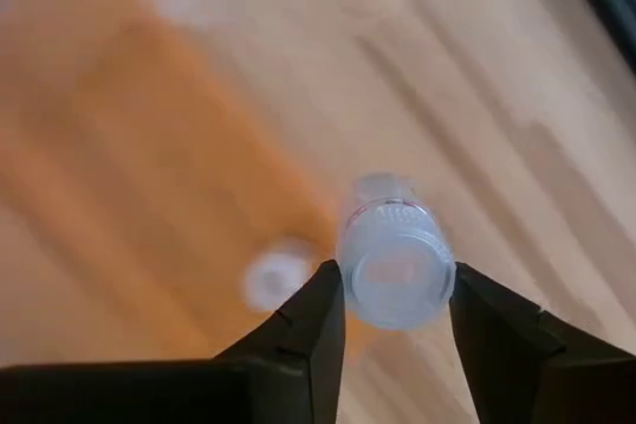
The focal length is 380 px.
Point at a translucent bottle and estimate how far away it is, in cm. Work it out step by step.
Location: (395, 258)
Edge pixels: (339, 263), (444, 239)
Size in the image = sqrt((444 - 339)^2 + (263 - 239)^2) = 108 px
Actual size ≈ 2.8 cm
Depth = focal length * actual size / size in the image = 380 * 2.8 / 108 = 9.9 cm
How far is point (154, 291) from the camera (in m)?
0.280
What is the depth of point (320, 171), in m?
0.271
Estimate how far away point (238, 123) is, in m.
0.264
